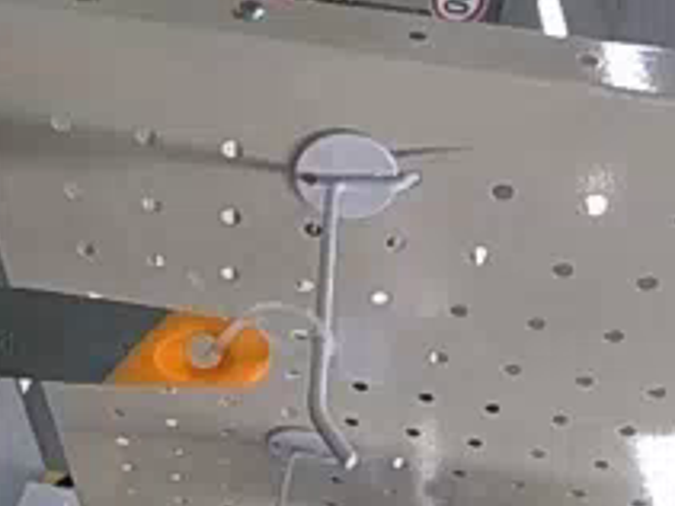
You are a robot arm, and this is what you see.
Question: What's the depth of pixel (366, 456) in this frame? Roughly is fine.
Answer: around 14 inches

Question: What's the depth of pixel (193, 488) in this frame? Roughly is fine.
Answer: around 15 inches

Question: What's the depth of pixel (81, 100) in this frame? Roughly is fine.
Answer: around 8 inches

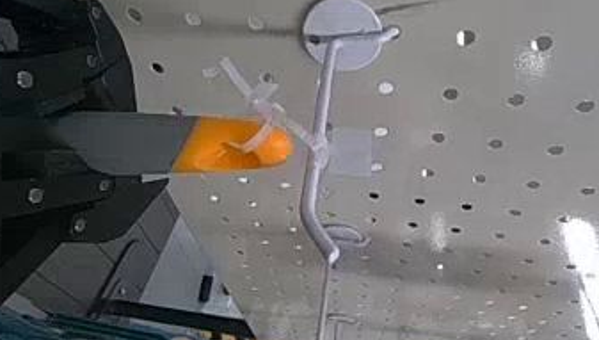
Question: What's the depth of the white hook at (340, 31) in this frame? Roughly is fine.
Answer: around 6 inches

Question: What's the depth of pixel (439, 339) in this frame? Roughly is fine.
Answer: around 17 inches

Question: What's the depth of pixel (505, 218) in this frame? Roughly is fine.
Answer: around 9 inches

